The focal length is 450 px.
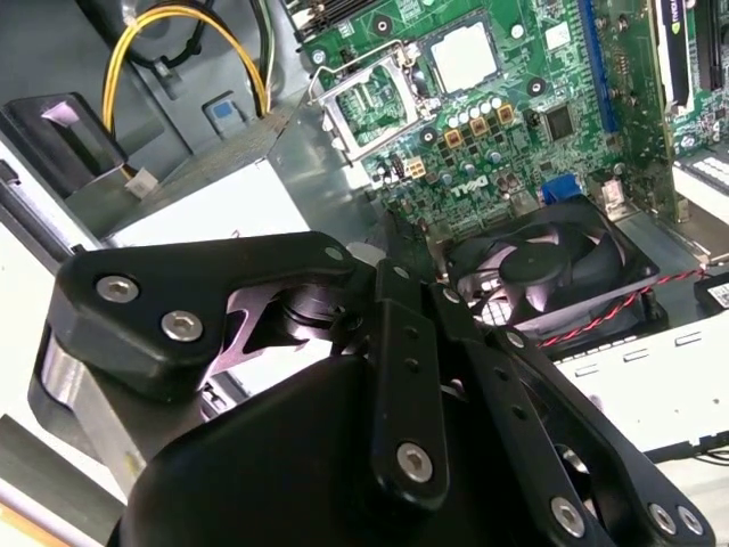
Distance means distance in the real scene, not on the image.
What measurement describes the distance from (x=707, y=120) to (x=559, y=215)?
132 mm

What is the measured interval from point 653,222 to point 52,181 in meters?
0.31

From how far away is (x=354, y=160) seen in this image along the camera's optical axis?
0.32m

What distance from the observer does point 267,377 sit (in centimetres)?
23.4

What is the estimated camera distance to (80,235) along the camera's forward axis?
0.18 meters

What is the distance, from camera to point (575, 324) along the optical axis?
0.684ft

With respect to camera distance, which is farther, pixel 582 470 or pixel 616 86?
pixel 616 86

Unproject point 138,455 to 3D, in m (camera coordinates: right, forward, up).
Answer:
(-0.033, 0.066, -0.027)

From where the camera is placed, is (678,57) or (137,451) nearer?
(137,451)

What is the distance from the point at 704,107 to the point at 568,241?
0.470 feet

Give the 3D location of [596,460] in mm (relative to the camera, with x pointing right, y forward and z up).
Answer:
(49, 94, -40)

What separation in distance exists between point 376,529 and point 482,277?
0.723ft

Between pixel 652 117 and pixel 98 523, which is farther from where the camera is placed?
pixel 98 523

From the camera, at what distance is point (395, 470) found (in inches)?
2.43

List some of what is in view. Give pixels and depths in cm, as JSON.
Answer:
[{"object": "cpu", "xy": [465, 56], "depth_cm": 27.7}, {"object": "black fan", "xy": [546, 262], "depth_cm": 24.0}]

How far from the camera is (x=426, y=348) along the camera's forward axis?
9.2 cm

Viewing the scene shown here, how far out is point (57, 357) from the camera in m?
0.07

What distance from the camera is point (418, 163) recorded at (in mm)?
314
